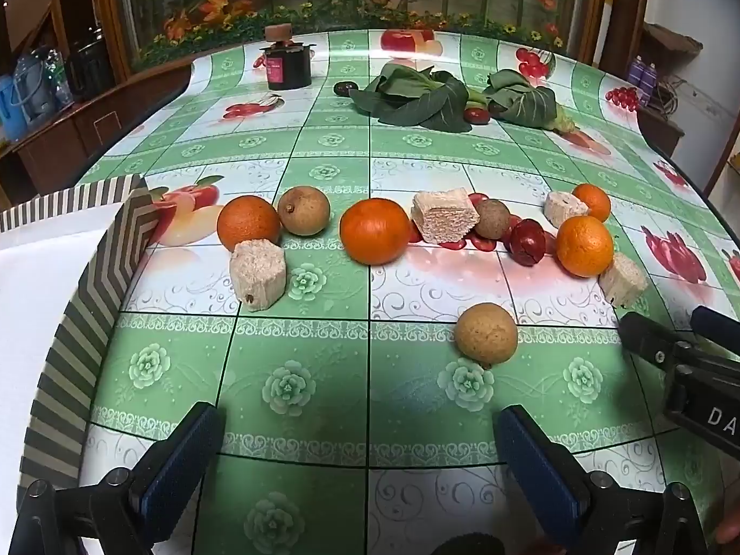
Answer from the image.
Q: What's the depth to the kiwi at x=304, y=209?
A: about 151 mm
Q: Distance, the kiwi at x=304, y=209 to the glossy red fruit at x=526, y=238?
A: about 111 mm
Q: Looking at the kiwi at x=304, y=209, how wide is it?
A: about 25 mm
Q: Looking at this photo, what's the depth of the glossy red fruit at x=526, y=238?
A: about 150 mm
